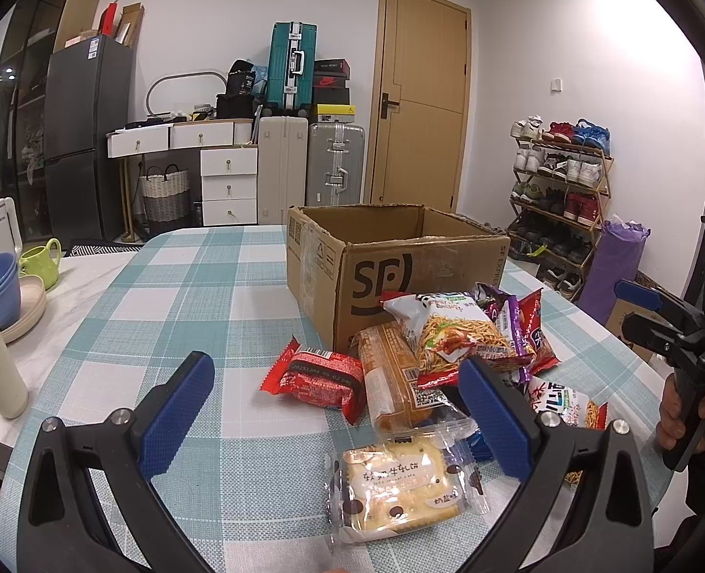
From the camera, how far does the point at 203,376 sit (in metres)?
0.090

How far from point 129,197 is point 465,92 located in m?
3.487

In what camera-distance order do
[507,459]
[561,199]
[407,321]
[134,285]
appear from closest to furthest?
1. [507,459]
2. [407,321]
3. [134,285]
4. [561,199]

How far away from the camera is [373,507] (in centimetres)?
14.4

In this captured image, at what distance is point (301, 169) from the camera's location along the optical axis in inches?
78.09

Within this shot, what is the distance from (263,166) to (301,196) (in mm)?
365

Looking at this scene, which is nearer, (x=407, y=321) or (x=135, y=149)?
(x=407, y=321)

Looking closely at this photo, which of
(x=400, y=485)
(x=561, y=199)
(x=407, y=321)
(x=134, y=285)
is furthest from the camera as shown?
(x=561, y=199)

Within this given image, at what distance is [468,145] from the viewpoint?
9.606 feet

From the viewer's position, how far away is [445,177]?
9.855 ft

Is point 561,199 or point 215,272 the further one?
point 561,199

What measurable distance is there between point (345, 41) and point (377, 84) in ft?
1.743

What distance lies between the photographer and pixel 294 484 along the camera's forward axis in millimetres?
180

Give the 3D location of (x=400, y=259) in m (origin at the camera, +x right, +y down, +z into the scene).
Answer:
(0.047, -0.026, 0.284)

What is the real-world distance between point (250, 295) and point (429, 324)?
289mm

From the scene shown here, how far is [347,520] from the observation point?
0.142m

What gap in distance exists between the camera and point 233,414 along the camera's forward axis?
23.0cm

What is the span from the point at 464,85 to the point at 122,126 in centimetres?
340.7

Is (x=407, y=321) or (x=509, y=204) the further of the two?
(x=509, y=204)

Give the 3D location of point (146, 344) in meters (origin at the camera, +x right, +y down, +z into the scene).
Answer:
(-0.244, 0.073, 0.284)

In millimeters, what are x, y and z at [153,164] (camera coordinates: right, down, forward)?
(-1566, -951, 1784)

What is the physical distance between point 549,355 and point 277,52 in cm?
237.9

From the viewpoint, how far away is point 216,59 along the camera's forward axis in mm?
1591
